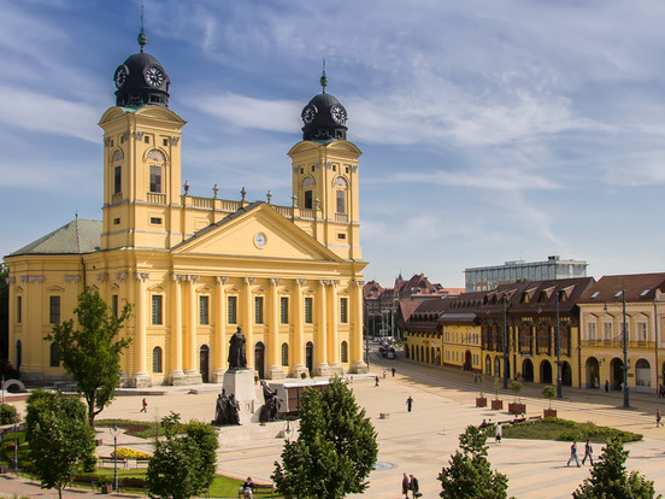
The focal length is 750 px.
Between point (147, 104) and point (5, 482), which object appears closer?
point (5, 482)

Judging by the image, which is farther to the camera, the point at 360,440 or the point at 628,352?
the point at 628,352

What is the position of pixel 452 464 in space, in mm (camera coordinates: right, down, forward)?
(3339, 5991, 20838)

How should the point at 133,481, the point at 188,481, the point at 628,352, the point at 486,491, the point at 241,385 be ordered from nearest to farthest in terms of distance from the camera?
the point at 486,491 → the point at 188,481 → the point at 133,481 → the point at 241,385 → the point at 628,352

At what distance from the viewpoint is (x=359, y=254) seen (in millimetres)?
76703

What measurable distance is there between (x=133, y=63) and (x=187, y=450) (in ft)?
158

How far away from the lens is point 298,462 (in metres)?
22.3

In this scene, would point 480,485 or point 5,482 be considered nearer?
point 480,485

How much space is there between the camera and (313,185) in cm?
7583

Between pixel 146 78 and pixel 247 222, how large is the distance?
1500cm

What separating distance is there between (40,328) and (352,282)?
95.8ft

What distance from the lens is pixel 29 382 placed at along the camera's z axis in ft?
211

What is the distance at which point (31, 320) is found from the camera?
214 ft

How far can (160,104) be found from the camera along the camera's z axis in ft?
215

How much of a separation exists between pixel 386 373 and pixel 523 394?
2179cm

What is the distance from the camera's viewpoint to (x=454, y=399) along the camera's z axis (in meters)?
56.6

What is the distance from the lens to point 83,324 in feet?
136

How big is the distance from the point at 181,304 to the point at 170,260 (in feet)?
12.5

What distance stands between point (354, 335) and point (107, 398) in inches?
1462

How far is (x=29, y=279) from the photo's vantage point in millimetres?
65804

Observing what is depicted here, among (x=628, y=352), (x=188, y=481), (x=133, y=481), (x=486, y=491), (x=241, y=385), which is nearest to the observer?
(x=486, y=491)

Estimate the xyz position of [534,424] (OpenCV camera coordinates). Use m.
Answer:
(11.34, 9.85, 41.92)

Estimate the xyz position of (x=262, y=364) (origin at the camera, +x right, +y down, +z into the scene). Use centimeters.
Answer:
(-641, 1049, 6864)
